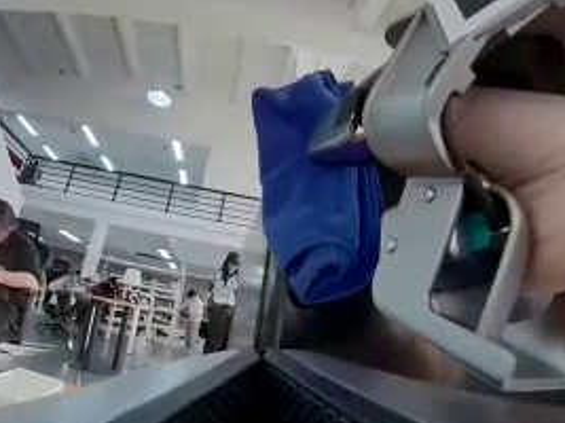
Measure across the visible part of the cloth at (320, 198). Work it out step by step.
Real size ~ 13.7 cm
Endpoints: (309, 75), (330, 298)
Size in pixels = sqrt((330 - 309)**2 + (298 - 75)**2) = 224 px
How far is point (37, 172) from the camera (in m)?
5.588
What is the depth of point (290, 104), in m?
0.198
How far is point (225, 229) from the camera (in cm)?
552.4
